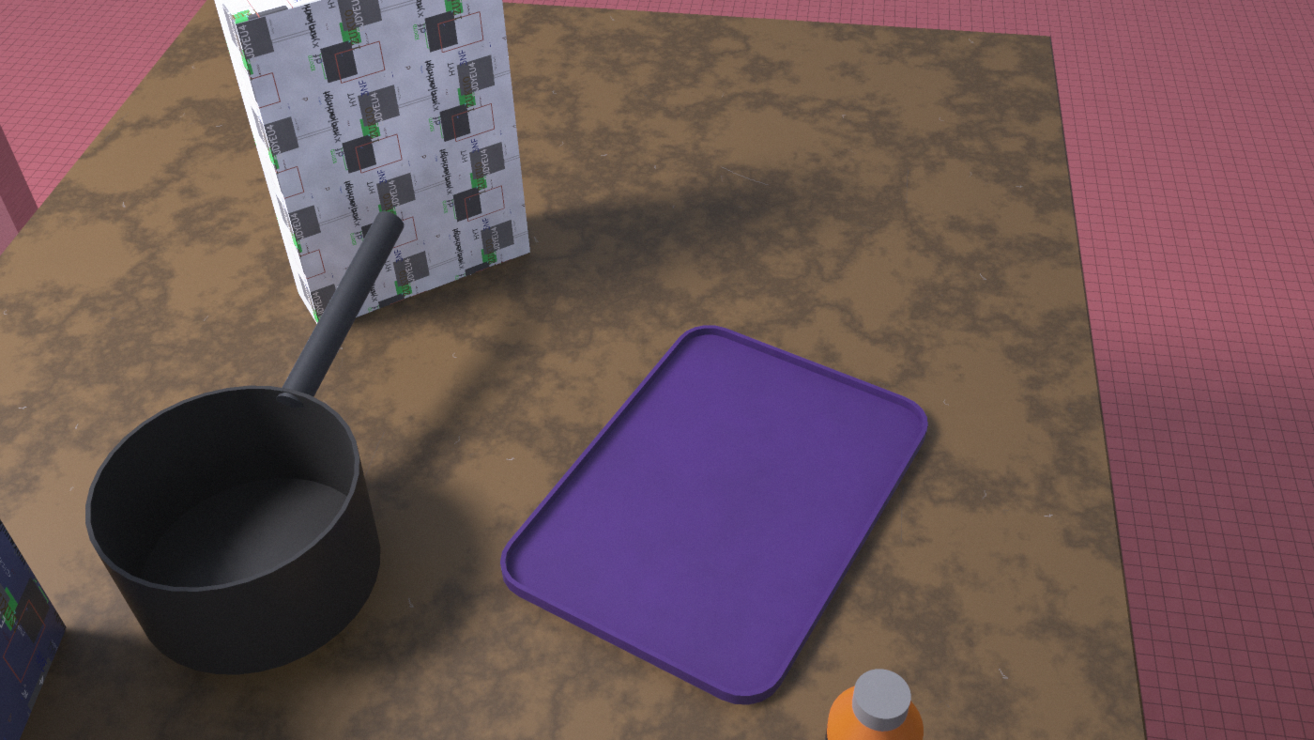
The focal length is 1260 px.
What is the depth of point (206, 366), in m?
1.010
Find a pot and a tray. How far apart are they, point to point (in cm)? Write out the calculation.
Pot: at (247, 508), depth: about 90.1 cm
Tray: at (718, 511), depth: about 89.4 cm
Offset across the image: about 33.7 cm
Depth offset = 90.1 - 89.4 = 0.7 cm
Straight-line distance = sqrt(offset across the image^2 + depth offset^2) = sqrt(33.7^2 + 0.7^2) = 33.7 cm
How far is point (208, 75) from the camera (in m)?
1.321
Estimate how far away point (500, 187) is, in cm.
104.3
